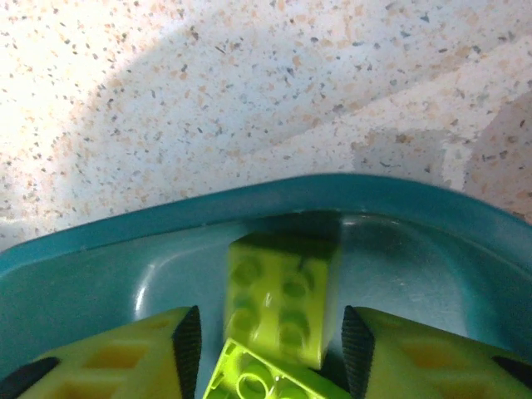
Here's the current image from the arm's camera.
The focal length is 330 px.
How far off are the gripper fingertips from the green brick @ (283, 294)?
Options: 1.5 cm | 2.6 cm
Answer: 1.5 cm
